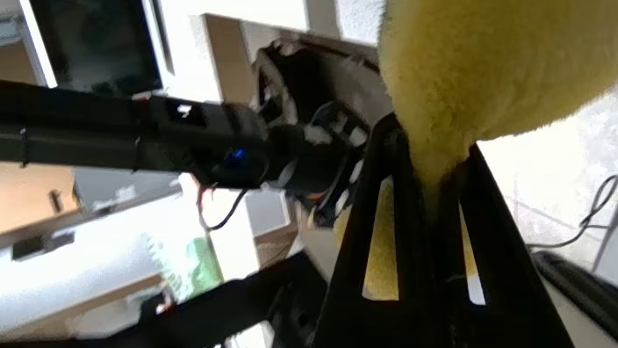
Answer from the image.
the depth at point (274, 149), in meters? Point (274, 149) sits about 0.646 m away.
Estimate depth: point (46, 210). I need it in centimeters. Estimated at 342.4 cm.
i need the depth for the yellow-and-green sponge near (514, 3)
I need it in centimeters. Estimated at 9.1 cm.
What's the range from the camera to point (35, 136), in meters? About 0.500 m from the camera.
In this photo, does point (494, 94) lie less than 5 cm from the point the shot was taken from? No.
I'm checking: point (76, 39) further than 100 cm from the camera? Yes.
